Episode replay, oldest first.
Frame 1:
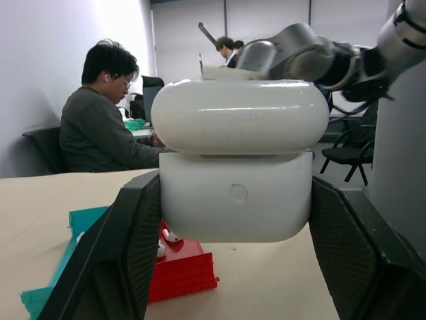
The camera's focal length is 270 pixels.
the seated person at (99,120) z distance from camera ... 0.940 metres
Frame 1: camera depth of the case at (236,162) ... 0.084 metres
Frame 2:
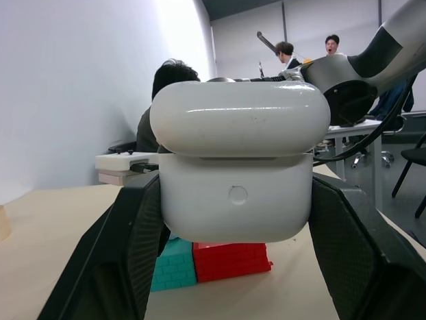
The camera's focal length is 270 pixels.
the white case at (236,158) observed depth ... 0.084 metres
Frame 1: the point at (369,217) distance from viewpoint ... 0.064 metres
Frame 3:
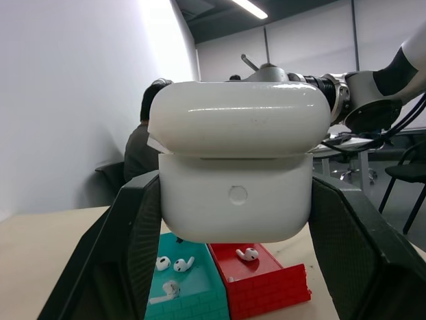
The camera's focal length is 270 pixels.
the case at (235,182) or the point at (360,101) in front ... The case at (235,182)
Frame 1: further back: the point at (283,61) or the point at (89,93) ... The point at (89,93)
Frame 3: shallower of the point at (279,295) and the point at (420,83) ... The point at (279,295)
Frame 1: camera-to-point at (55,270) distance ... 0.270 metres
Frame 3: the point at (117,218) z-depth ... 0.066 metres
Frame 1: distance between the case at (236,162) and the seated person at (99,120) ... 0.954 metres
